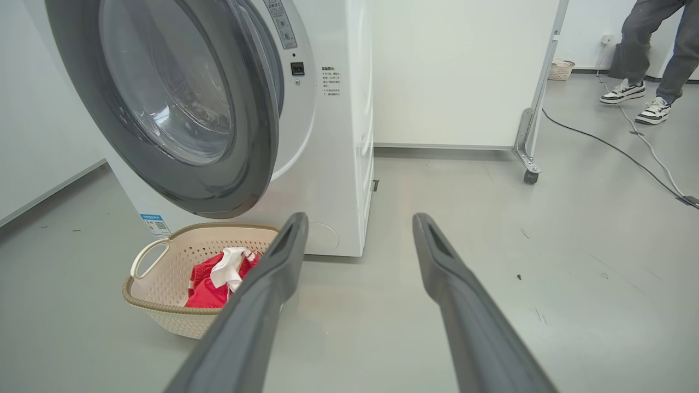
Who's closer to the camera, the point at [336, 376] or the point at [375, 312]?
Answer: The point at [336, 376]
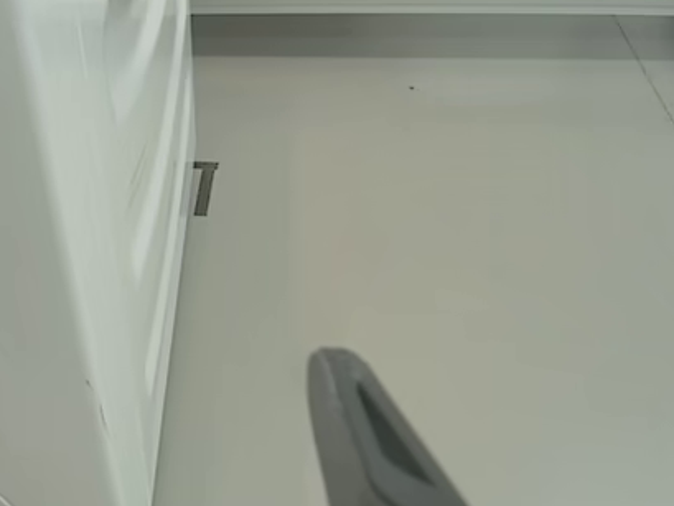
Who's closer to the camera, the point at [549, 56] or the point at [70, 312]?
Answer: The point at [70, 312]
